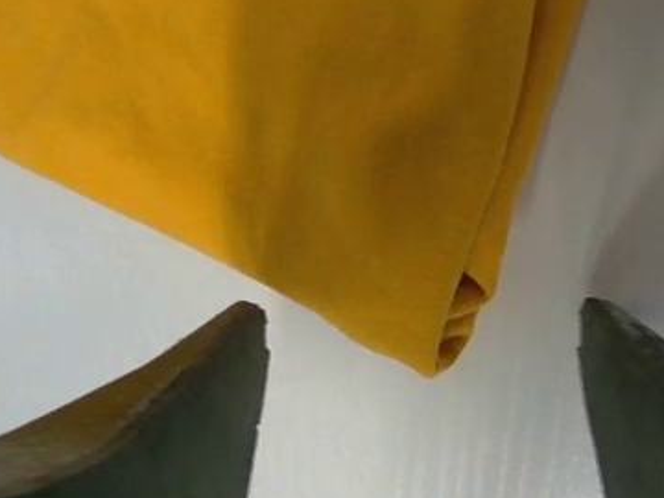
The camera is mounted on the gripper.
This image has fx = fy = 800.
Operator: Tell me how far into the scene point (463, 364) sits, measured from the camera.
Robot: ~168mm.
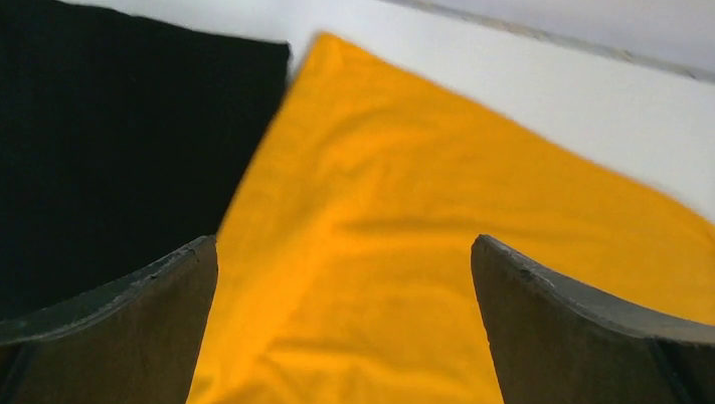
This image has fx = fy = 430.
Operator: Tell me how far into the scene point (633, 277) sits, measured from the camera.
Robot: ~347mm.
